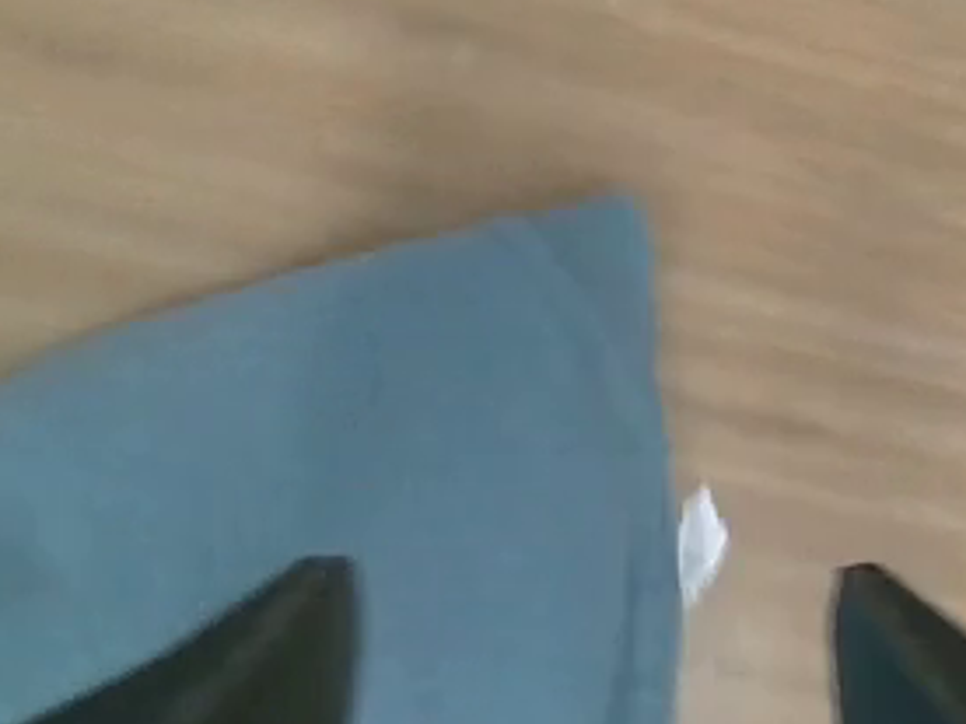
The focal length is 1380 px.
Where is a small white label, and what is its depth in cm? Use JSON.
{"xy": [701, 543], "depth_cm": 27.8}
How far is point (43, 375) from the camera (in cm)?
25.7
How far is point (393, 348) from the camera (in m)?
0.266
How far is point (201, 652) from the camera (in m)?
0.113
